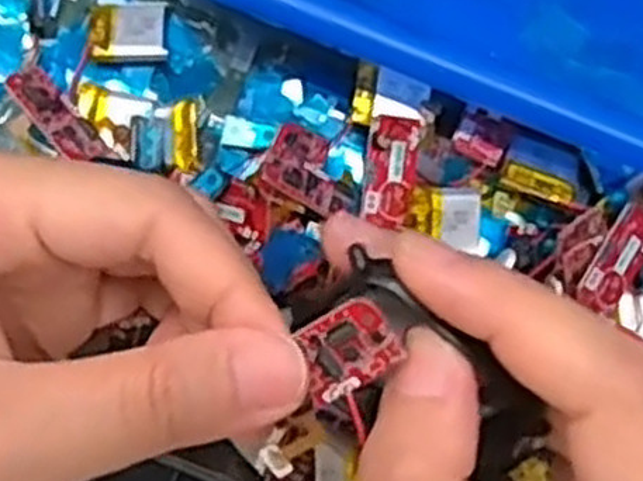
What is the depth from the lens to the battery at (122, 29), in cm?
27.6
